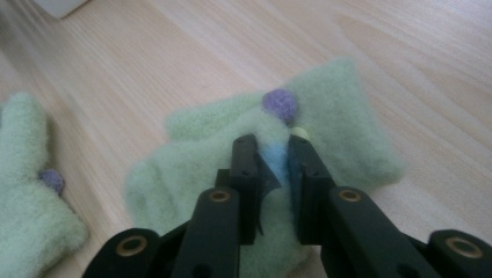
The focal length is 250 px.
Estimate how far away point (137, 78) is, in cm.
14.9
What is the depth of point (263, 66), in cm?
14.0
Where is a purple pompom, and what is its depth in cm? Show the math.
Position in the image: (280, 103)
Opposite edges: (274, 115), (289, 91)
Size in pixels = sqrt((289 - 274)^2 + (115 - 91)^2) = 28 px
Actual size ≈ 1.1 cm
Distance from the camera = focal length * actual size / size in pixels = 250 * 1.1 / 28 = 9.8 cm
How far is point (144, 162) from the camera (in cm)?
12.6
